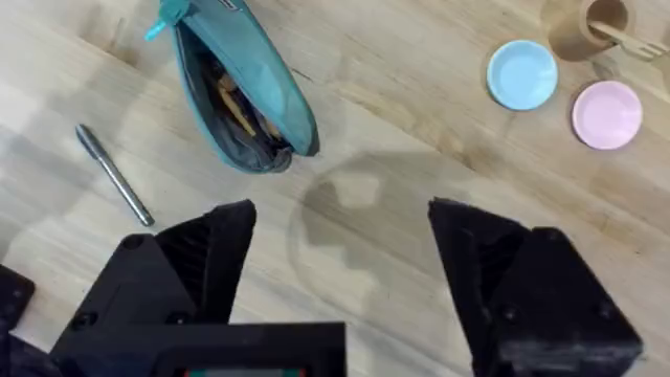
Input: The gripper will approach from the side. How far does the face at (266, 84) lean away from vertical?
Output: 75 degrees.
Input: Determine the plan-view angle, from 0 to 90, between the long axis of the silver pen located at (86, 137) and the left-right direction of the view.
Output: 55 degrees.
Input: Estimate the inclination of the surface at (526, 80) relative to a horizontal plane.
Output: 3 degrees.
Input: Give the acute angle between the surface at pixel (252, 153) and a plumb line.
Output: 36 degrees.
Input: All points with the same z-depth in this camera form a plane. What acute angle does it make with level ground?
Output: 4 degrees.
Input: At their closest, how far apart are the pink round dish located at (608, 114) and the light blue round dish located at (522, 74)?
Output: 3.0 cm.
